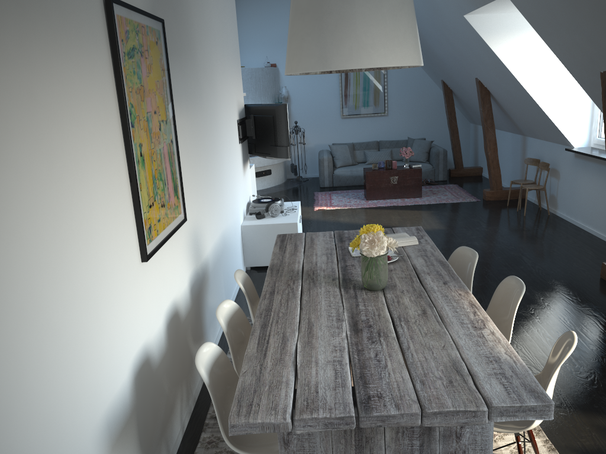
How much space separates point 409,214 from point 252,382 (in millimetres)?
5905

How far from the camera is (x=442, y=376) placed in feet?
6.62

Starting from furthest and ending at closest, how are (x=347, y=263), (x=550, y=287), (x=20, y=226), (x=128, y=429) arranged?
(x=550, y=287) → (x=347, y=263) → (x=128, y=429) → (x=20, y=226)

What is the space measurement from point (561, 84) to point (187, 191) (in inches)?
200

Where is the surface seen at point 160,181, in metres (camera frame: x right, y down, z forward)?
(-0.76, -0.24, 2.79)

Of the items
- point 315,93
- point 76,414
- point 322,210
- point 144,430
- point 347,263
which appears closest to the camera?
point 76,414

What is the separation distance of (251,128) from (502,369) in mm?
4822

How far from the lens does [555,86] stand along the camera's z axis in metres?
6.36

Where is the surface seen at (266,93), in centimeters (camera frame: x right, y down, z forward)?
(-72, -260, 1017)

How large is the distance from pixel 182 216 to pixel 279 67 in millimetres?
8234

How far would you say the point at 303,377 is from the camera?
206 centimetres

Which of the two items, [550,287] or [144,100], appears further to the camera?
[550,287]

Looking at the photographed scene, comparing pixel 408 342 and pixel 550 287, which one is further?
pixel 550 287

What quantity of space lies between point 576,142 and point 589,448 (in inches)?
190

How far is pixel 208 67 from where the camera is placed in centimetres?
431

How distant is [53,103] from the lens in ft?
5.74

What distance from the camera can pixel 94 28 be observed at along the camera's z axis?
211cm

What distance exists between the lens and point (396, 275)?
309 cm

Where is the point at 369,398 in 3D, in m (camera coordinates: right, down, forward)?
(0.24, 0.62, 1.90)

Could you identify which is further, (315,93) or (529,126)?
(315,93)

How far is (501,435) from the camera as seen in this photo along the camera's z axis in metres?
2.83

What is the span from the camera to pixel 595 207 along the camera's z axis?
614 cm

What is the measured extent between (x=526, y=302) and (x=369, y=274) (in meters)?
2.28
